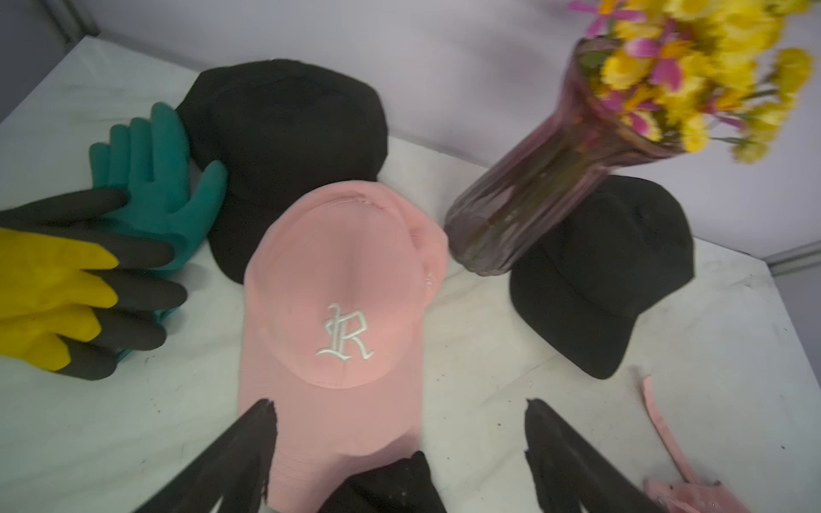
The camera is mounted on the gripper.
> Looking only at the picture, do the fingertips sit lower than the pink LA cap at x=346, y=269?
Yes.
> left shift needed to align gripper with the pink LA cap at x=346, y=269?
Yes.
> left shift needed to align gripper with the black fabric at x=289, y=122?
Yes.
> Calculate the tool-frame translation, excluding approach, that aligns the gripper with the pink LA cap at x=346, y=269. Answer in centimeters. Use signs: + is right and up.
(-4.6, -2.6)
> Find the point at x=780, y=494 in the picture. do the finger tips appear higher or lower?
Higher.
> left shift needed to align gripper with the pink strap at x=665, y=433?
No.
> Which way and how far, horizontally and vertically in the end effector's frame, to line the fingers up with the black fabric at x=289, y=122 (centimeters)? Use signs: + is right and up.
(-10.5, 6.9)
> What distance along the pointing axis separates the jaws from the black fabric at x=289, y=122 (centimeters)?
22.2
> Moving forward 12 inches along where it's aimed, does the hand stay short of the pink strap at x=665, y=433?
No.
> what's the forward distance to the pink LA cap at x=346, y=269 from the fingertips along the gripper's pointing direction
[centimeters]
13.5
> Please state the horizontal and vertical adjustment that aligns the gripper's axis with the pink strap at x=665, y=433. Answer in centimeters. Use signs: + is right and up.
(31.3, -24.9)
